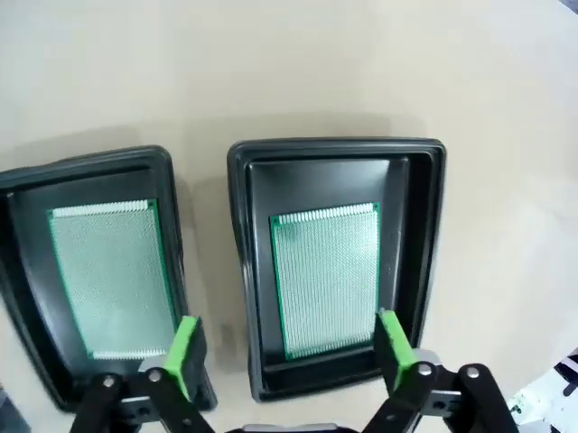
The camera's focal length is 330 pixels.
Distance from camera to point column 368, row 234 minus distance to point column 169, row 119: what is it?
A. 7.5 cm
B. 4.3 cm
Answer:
B. 4.3 cm
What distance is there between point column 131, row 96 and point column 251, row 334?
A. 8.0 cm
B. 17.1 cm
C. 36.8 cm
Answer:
B. 17.1 cm
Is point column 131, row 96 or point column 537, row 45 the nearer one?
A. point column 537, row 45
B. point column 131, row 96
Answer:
B. point column 131, row 96
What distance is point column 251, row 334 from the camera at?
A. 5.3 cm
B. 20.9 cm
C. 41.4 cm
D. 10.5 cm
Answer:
B. 20.9 cm
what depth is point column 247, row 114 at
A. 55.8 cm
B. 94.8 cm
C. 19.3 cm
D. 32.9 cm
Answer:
C. 19.3 cm
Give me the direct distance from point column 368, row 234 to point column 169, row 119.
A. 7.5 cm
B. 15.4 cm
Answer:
B. 15.4 cm
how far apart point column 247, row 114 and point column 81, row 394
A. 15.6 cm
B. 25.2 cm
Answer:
B. 25.2 cm
